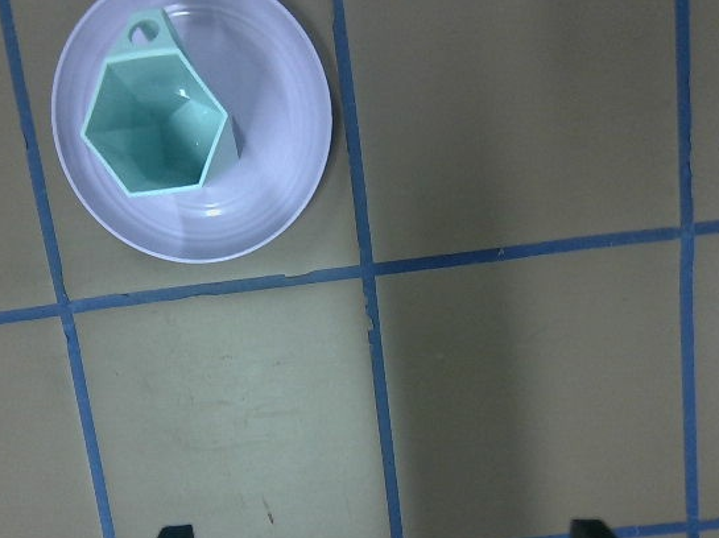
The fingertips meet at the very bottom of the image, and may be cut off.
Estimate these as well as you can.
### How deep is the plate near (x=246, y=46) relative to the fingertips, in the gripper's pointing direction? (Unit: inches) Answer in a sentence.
Projected onto the approach axis, the distance from the fingertips to the plate near (x=246, y=46) comes to 12.1 inches.

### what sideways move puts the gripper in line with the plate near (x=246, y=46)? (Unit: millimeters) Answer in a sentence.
The left/right gap between the gripper fingers and the plate near (x=246, y=46) measures 76 millimeters left.

